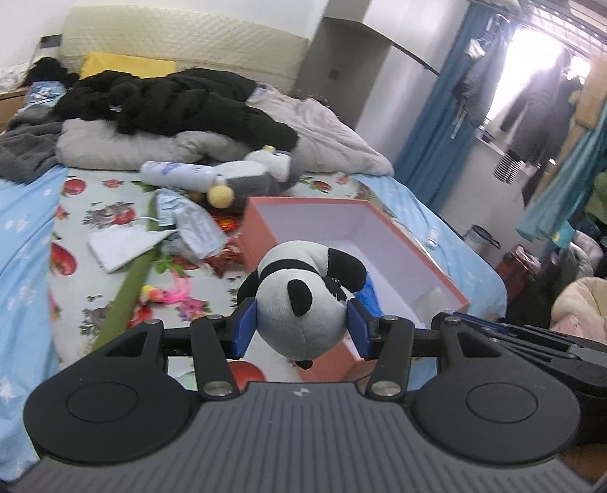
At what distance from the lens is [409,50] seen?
6.005ft

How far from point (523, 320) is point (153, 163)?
211.5cm

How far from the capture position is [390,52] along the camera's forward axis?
180.7 cm

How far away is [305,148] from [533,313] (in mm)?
1734

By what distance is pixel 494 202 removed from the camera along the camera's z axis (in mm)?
2128

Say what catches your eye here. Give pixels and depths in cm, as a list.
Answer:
- green roll (129, 288): 38.4 cm
- white bottle (178, 176): 57.9 cm
- pink feathery toy (171, 294): 43.4 cm
- black-and-white panda plush (304, 303): 12.7 cm
- open pink box (262, 228): 47.2 cm

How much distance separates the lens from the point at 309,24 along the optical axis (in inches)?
73.46

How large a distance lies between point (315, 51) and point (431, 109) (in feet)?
4.080

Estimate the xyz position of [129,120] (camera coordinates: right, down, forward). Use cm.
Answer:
(-50.0, -34.4, 65.7)

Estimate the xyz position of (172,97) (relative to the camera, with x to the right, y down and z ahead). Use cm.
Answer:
(-40.6, -44.4, 74.0)

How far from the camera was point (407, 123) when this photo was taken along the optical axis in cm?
244.7

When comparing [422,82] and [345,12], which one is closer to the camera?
[345,12]

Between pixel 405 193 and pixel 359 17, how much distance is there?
55.46 inches

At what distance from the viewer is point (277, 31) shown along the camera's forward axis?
175.2 centimetres

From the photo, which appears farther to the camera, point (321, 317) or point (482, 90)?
point (482, 90)

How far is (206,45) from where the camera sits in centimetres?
158.7

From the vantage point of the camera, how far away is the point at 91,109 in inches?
26.46

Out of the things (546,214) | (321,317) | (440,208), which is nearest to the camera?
(321,317)
